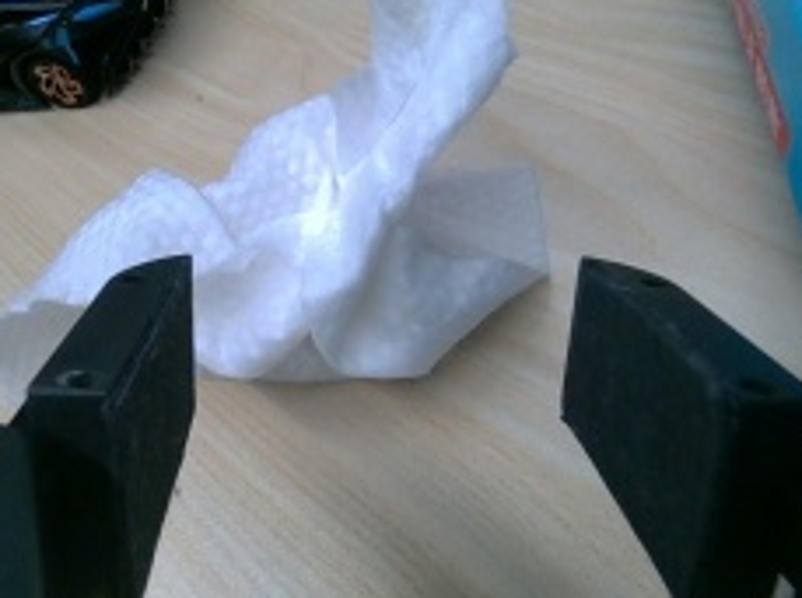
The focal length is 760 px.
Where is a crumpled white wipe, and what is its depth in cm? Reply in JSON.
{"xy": [337, 218], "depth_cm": 13.5}
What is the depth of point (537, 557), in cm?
12.6
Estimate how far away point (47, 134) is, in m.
0.250
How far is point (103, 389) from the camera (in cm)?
6.8
